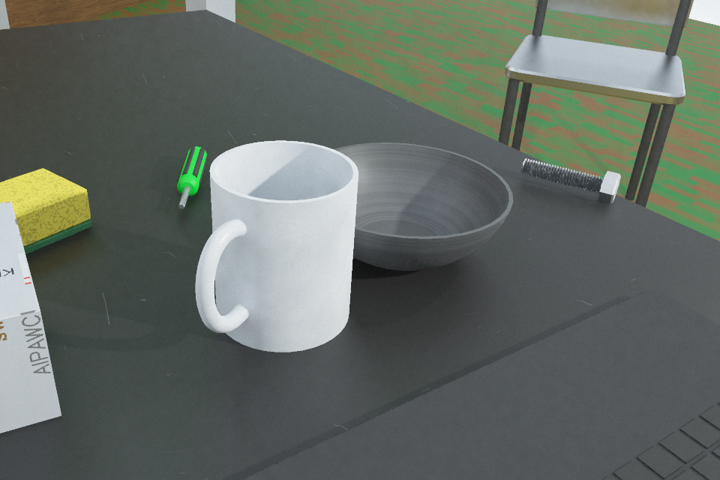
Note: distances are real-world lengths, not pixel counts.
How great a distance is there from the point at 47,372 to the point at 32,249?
0.182m

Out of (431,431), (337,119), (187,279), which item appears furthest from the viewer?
(337,119)

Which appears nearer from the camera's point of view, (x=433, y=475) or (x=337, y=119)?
(x=433, y=475)

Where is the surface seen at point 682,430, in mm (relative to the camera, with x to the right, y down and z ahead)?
(174, 103, 381)

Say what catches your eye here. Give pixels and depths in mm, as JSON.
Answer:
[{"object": "mug", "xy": [279, 245], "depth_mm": 398}, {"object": "bowl", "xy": [423, 205], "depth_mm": 595}]

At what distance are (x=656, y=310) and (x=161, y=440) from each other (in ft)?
1.080

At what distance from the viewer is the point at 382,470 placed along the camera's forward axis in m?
0.346

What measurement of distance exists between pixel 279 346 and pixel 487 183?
0.228m

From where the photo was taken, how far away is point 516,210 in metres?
0.623

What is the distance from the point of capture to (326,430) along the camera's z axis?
383 mm

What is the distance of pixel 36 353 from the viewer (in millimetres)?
354

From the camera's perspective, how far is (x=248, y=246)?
1.319 feet

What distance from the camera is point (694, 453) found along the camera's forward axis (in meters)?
0.367

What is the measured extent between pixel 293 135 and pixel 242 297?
349 millimetres

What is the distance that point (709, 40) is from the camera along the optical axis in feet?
13.803

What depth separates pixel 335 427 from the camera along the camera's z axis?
385mm

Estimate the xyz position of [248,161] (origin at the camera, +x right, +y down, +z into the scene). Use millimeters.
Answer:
(-71, -50, 454)

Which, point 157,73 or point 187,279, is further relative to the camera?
point 157,73
